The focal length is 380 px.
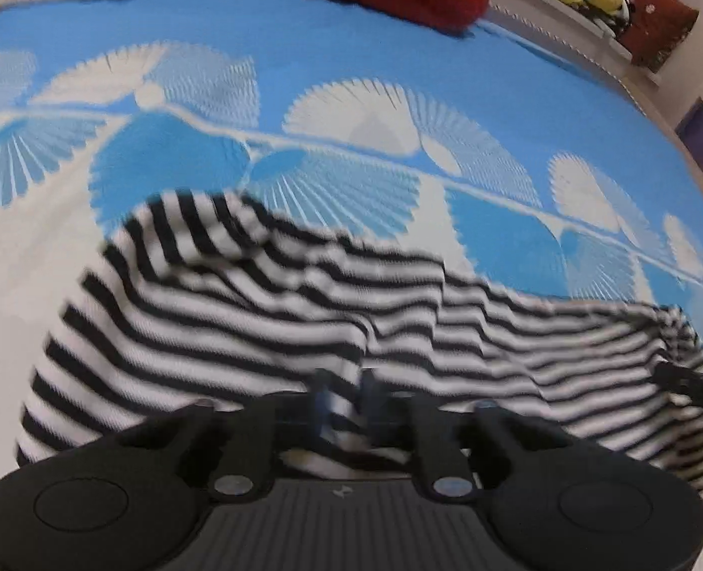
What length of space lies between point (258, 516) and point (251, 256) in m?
0.16

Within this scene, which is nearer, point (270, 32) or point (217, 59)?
point (217, 59)

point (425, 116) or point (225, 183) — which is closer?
point (225, 183)

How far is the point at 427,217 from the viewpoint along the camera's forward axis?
11.70 inches

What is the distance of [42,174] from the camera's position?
0.21m

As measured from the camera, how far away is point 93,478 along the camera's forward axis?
5.1cm

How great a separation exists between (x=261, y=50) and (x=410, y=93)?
18.5 cm

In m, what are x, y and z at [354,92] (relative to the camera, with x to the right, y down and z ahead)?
(0.003, -0.208, 0.365)

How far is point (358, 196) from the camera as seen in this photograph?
0.29 metres

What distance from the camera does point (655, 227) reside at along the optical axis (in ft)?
1.43

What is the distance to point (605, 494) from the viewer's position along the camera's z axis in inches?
1.91

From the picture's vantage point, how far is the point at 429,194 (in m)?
0.31

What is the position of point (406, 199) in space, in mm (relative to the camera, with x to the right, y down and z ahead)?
(45, -70, 300)

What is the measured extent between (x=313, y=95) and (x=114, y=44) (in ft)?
0.92

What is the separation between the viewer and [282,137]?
29.8cm

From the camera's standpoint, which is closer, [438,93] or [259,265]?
[259,265]

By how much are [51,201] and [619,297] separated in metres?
0.52
